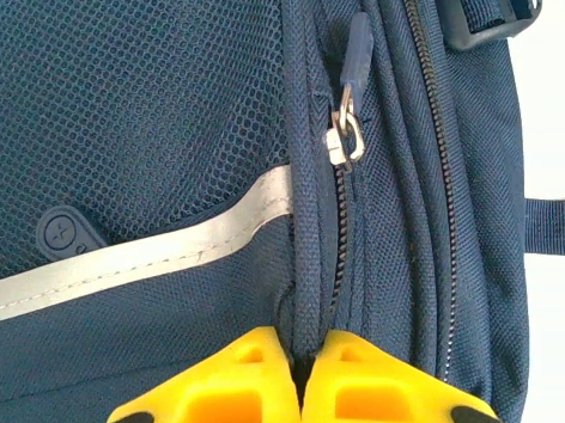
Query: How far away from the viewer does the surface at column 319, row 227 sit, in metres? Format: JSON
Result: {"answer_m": 0.093}
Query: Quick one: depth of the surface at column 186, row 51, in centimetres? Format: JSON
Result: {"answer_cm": 12.3}
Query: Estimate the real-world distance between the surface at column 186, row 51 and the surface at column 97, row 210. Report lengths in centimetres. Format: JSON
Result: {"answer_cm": 4.8}
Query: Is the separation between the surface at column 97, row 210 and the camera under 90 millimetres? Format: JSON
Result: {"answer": false}
